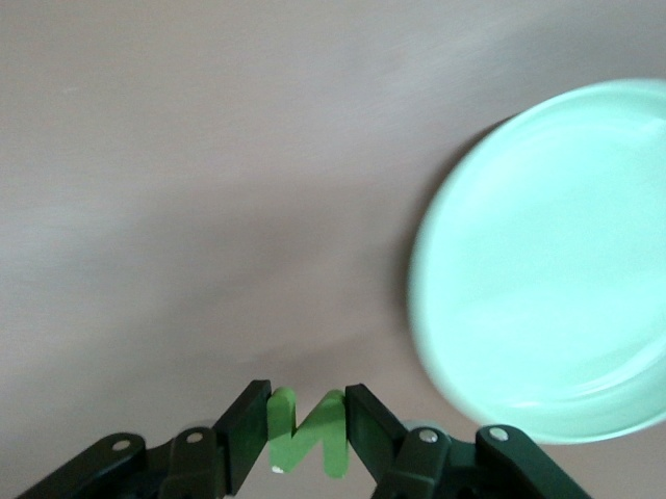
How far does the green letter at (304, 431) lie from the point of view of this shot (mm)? 146
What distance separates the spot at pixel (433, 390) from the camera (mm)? 250
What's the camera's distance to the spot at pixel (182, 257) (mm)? 223
